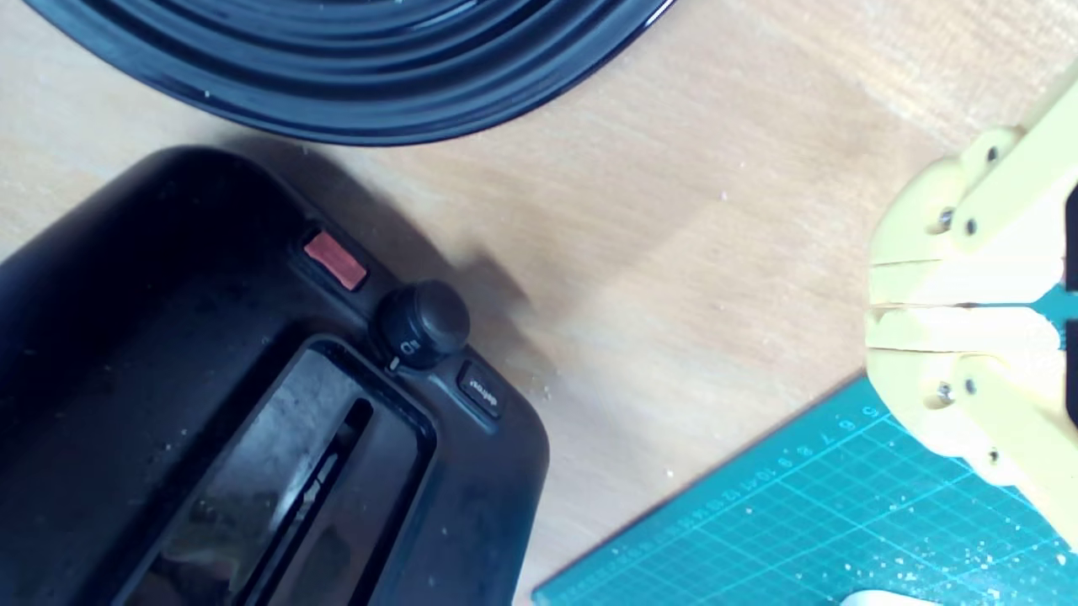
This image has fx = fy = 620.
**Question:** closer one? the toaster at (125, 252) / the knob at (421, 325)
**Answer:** the toaster

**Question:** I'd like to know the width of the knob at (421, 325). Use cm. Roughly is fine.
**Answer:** around 4 cm

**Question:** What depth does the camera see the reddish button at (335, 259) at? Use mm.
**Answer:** around 267 mm

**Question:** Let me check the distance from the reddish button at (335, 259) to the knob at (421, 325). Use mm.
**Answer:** around 46 mm

